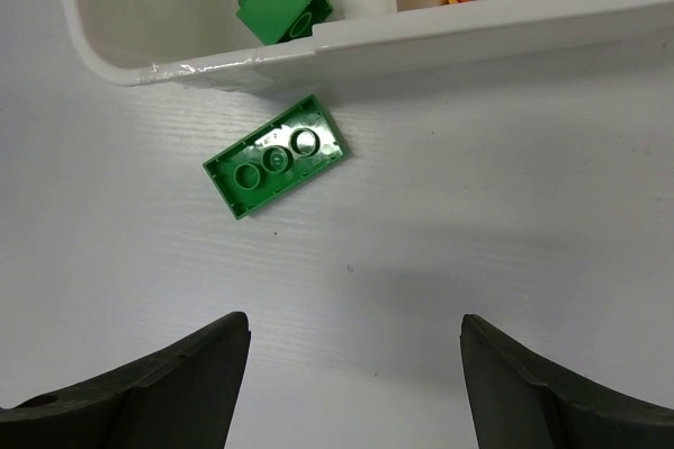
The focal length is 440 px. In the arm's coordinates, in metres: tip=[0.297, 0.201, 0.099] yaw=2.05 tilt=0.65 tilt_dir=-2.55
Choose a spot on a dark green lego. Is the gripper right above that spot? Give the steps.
Dark green lego: pixel (300, 143)
Where the gripper would land: (374, 267)
Gap right in the image ≈ -0.036 m
Gap up in the image ≈ 0.063 m
Image right, in the arm's axes = (cos(yaw), sin(yaw)) = (cos(2.05), sin(2.05)) = (-0.461, 0.887)
Image up, in the arm's axes = (-sin(yaw), cos(yaw)) = (-0.887, -0.461)
Move = gap right × image right + gap up × image up = -0.036 × (-0.461, 0.887) + 0.063 × (-0.887, -0.461) = (-0.039, -0.061) m
New position = tip + move = (0.297, 0.201) + (-0.039, -0.061) = (0.258, 0.140) m
Length of the move = √((-0.039)² + (-0.061)²) = 0.072 m
Lined up (within 0.02 m)? 0.072 ≥ 0.02, so no
